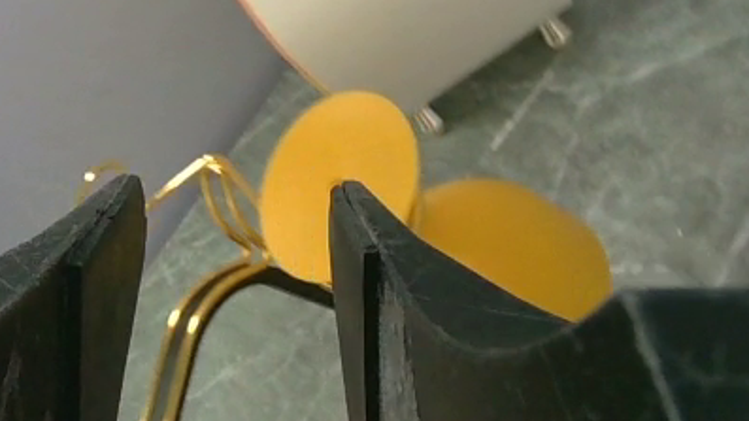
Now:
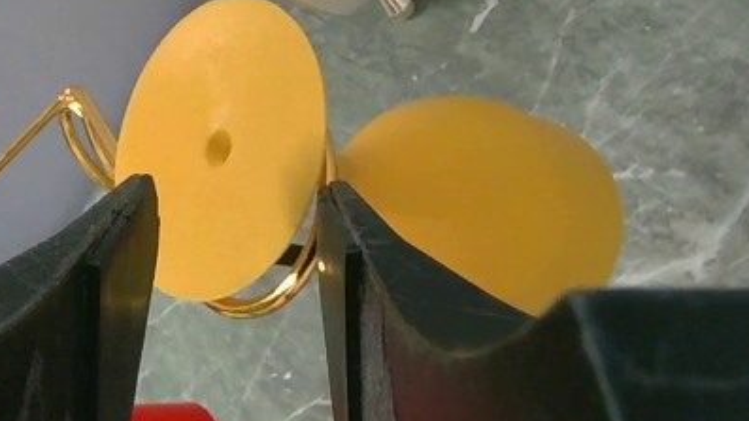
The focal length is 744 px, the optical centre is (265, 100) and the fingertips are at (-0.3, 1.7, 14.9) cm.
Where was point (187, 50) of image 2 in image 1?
[314, 128]
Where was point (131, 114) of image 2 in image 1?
[269, 174]
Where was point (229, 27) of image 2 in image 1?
[345, 111]
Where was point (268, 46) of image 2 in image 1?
[373, 122]
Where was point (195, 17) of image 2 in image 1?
[319, 106]
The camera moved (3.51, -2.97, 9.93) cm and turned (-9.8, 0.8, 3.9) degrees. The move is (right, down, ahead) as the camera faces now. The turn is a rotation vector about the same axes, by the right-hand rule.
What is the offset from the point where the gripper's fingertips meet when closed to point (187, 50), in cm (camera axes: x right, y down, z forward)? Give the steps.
In image 1: (314, 128)
Lens distortion: small
Corrected for the turn = (314, 128) rotated by (9.8, -0.8, -3.9) degrees = (301, -3)
Disparity in x = 301 - 187 = 114 px
Pixels from centre = 301 - 265 = 36 px
Depth = (focal length · move right - pixels from centre · move ahead) / disparity = (744 · 3.51 - 36 · 9.93) / 114 = (2611.44 - 357.48) / 114 = 2253.96 / 114 = 19.8 cm
Right of the camera = (x - centre x) · depth / focal length = (187 - 265) · 19.8 / 744 = -2.1 cm
Down from the camera = (y - centre y) · depth / focal length = (50 - 100) · 19.8 / 744 = -1.3 cm
Offset = (right, down, depth) - fingertips = (-2.1, -1.3, 19.8) - (-0.3, 1.7, 14.9) = (-1.8, -3.0, 4.9) cm
Between the fingers? no
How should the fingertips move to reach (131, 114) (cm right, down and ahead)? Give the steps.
In image 1: (269, 174)
Lens distortion: small
Corrected for the turn = (269, 174) rotated by (9.8, -0.8, -3.9) degrees = (259, 46)
Disparity in x = 259 - 131 = 128 px
Pixels from centre = 259 - 265 = -6 px
Depth = (focal length · move right - pixels from centre · move ahead) / disparity = (744 · 3.51 - (-6) · 9.93) / 128 = (2611.44 - (-59.58)) / 128 = 2671.02 / 128 = 20.9 cm
Right of the camera = (x - centre x) · depth / focal length = (131 - 265) · 20.9 / 744 = -3.8 cm
Down from the camera = (y - centre y) · depth / focal length = (114 - 100) · 20.9 / 744 = 0.4 cm
Offset = (right, down, depth) - fingertips = (-3.8, 0.4, 20.9) - (-0.3, 1.7, 14.9) = (-3.5, -1.3, 6.0) cm
Between the fingers? no
